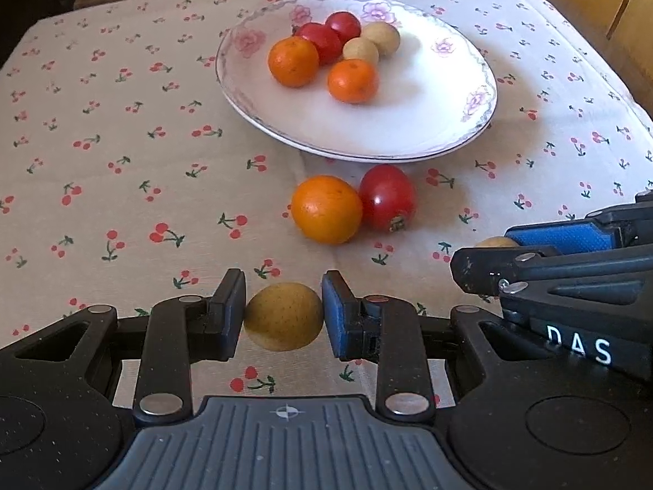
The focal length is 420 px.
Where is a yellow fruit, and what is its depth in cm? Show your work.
Position in the image: (283, 319)
Edges: (283, 282), (283, 351)
Size in pixels = 351 − 282 = 69 px
Actual size ≈ 2.4 cm
Depth = focal length × actual size ÷ size in pixels = 420 × 2.4 ÷ 69 = 14.6 cm
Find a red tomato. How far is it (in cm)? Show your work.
Position in the image: (388, 196)
Edges: (382, 164), (393, 231)
Size in pixels = √((393 − 382)² + (231 − 164)²) = 68 px
Actual size ≈ 3.6 cm
Depth = focal length × actual size ÷ size in pixels = 420 × 3.6 ÷ 68 = 22.2 cm
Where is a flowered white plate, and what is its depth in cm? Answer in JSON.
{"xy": [434, 100], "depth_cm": 27.5}
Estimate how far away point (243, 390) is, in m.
0.17
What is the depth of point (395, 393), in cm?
6.3
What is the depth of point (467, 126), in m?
0.23
